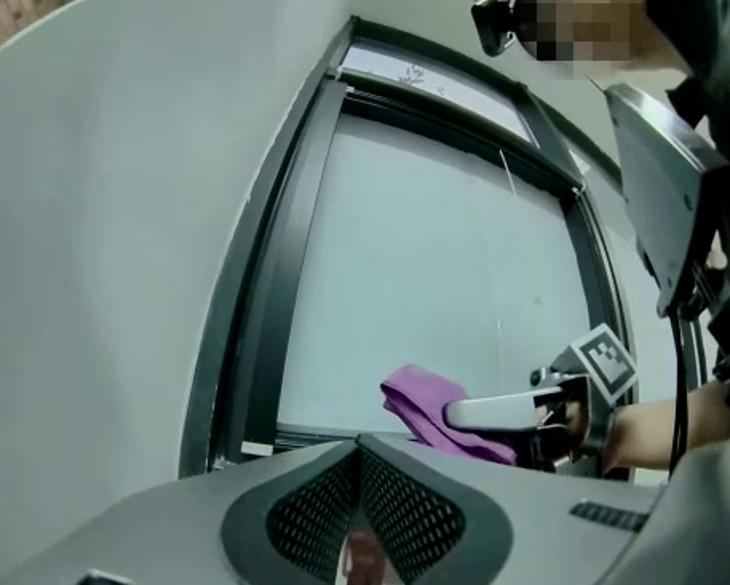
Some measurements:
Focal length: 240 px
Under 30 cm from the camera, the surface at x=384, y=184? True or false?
false
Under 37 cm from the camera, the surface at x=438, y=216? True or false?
false
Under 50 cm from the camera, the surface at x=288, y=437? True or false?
true
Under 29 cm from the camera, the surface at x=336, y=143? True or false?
false
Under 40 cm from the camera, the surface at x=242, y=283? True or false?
true
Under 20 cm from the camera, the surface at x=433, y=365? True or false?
false
